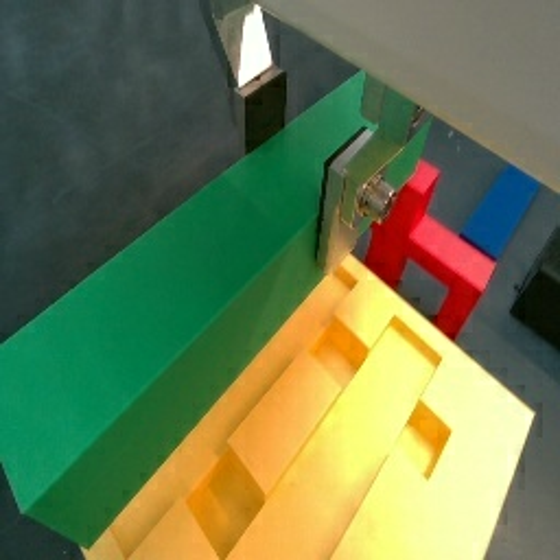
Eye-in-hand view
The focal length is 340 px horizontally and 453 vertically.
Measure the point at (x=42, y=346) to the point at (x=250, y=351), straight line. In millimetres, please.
Around 65 mm, point to point.
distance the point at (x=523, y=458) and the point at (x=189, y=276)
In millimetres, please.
284 mm
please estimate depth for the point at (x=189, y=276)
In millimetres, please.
107 mm.
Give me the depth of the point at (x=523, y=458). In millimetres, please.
259 mm.
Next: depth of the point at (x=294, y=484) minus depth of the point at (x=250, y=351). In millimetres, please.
It's 73 mm farther away.
